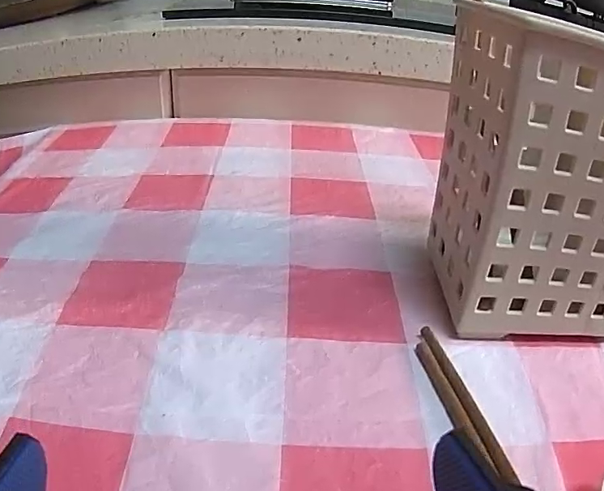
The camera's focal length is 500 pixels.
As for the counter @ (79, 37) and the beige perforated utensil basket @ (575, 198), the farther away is the counter.
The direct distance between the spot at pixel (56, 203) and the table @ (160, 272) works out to 12.7 cm.
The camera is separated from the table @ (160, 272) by 26.2 cm.
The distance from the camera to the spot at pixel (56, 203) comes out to 32.6 cm.
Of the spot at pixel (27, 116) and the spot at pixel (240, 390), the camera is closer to the spot at pixel (240, 390).
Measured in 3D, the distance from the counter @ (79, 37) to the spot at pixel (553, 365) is 45.7 cm.
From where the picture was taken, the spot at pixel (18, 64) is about 41.5 cm away.
